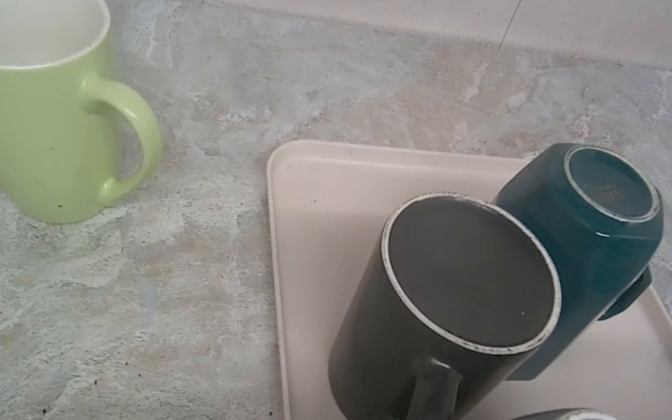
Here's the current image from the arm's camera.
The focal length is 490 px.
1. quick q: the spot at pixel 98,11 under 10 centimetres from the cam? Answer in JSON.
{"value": false}
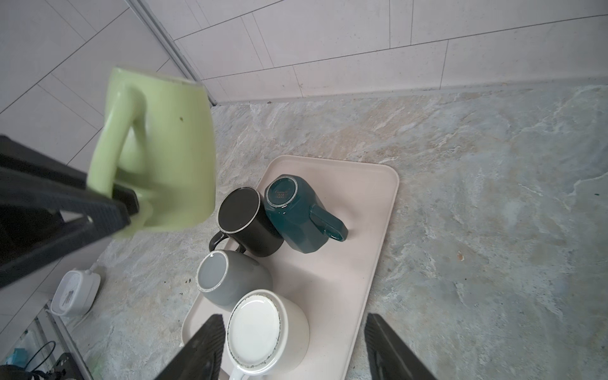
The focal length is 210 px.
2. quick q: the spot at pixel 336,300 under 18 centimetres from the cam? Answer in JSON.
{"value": false}
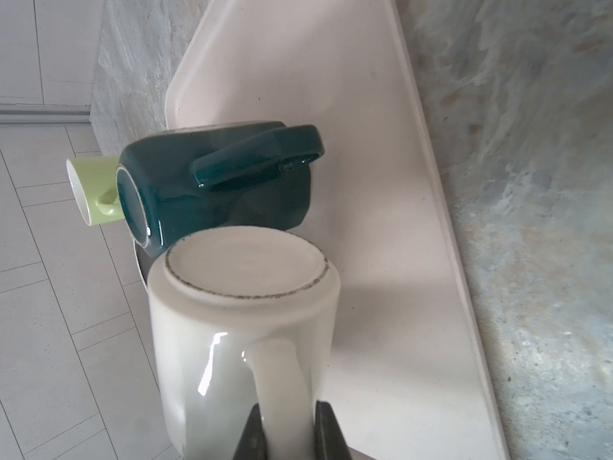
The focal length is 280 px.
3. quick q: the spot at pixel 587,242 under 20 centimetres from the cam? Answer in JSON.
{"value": true}
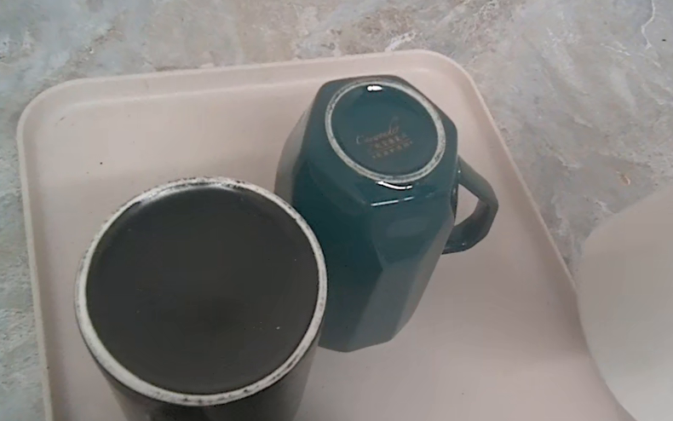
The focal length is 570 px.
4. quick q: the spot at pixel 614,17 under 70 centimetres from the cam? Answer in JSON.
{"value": true}
